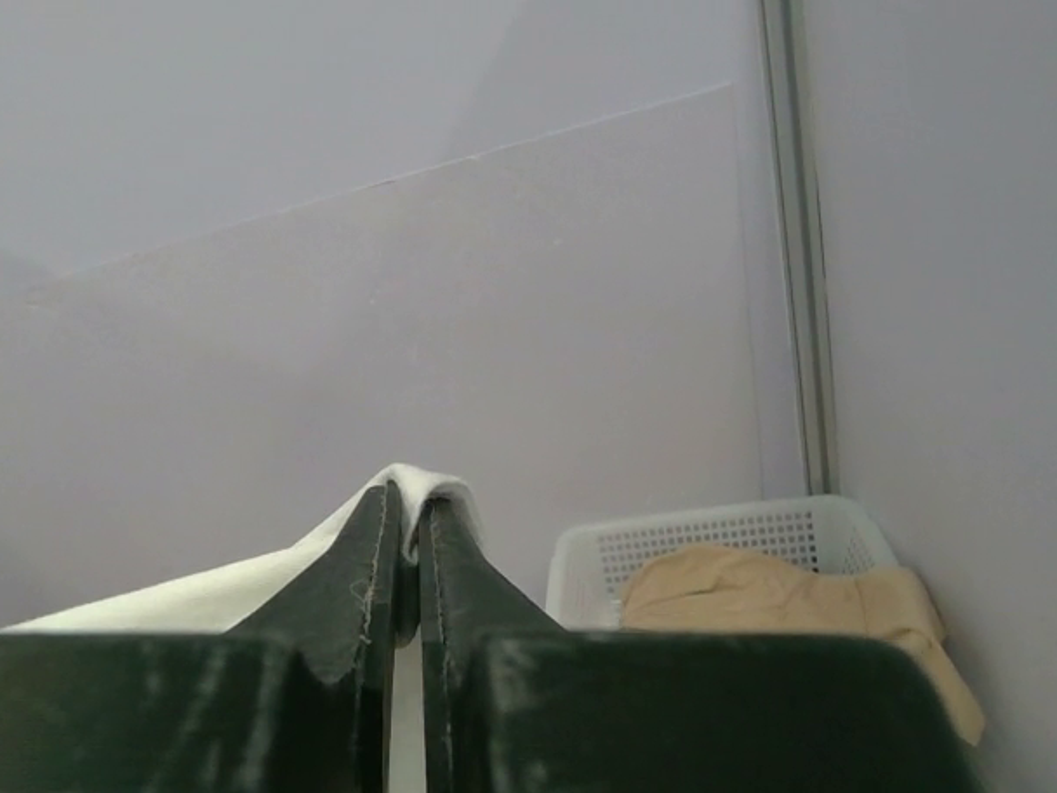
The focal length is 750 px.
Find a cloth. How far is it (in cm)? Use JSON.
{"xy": [704, 590], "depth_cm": 87.4}
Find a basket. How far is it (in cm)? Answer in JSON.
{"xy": [817, 531], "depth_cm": 87.8}
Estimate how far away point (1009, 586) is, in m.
0.568
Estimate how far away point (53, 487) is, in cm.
99.0
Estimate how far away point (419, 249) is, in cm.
82.6
